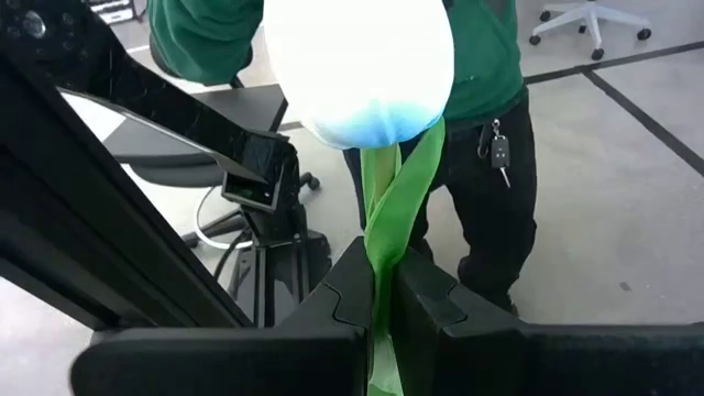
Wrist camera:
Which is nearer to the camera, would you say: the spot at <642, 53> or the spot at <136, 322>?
the spot at <136, 322>

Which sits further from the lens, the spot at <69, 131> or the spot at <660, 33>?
the spot at <660, 33>

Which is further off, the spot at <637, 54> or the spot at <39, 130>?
the spot at <637, 54>

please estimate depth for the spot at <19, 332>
4.6 ft

